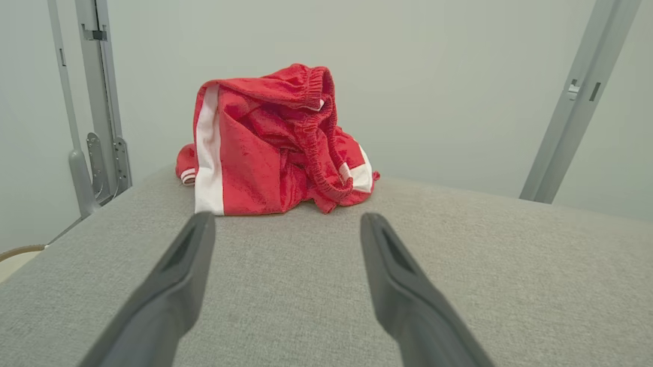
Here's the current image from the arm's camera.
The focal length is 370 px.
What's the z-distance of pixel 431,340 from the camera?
approximately 69 millimeters
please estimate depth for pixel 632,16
approximately 703 millimeters
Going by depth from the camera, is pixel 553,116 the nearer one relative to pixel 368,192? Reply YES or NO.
NO
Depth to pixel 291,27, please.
approximately 759 millimeters
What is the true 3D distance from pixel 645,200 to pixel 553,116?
approximately 278 millimeters
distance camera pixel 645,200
approximately 828 millimeters
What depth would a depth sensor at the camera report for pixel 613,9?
approximately 701 millimeters
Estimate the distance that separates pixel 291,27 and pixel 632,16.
approximately 606 millimeters
